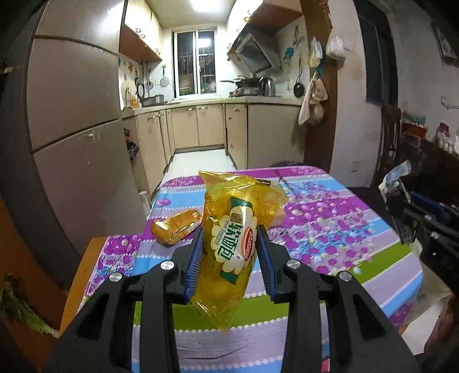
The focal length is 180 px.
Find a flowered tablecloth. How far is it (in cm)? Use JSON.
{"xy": [330, 229], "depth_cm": 33.3}
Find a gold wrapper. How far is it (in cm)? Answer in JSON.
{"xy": [175, 227], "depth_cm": 31.8}
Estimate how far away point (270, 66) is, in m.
1.577
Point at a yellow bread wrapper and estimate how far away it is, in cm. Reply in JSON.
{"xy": [238, 229], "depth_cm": 10.2}
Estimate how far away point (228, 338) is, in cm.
16.6
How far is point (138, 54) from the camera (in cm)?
167.5
